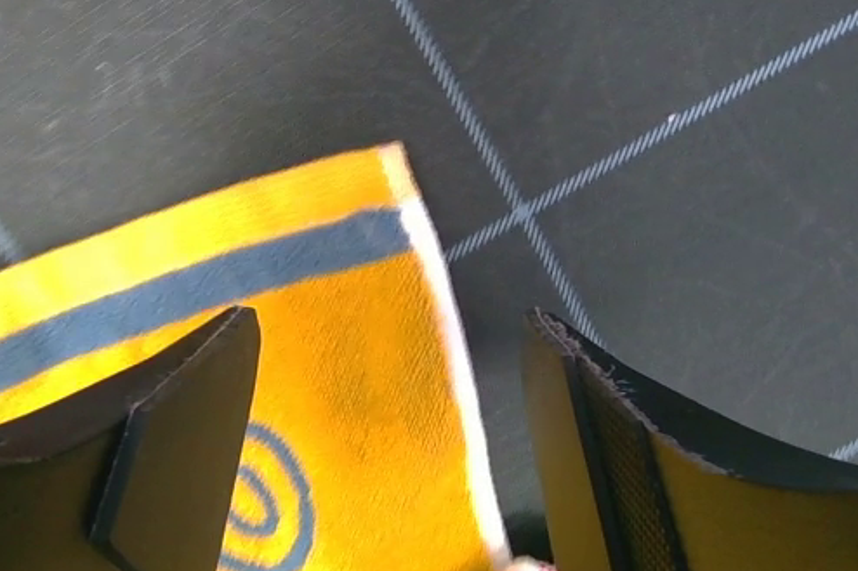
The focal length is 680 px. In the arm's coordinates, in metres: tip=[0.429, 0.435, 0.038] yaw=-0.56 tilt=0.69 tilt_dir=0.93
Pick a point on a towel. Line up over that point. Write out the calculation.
Towel: at (367, 547)
Where the gripper would land: (382, 301)
Gap right in the image: about -0.004 m
Gap up in the image: about -0.066 m
Image right, in the arm's axes = (cos(yaw), sin(yaw)) = (cos(-0.56), sin(-0.56)) = (0.847, -0.531)
Image up, in the arm's axes = (-sin(yaw), cos(yaw)) = (0.531, 0.847)
Move = gap right * image right + gap up * image up = -0.004 * (0.847, -0.531) + (-0.066) * (0.531, 0.847) = (-0.038, -0.054) m
Goal = tip + move = (0.429, 0.435) + (-0.038, -0.054) = (0.391, 0.381) m
Distance to move = sqrt((-0.038)^2 + (-0.054)^2) = 0.066 m
Lined up before moving (within 0.02 m)? 0.066 >= 0.02, so no
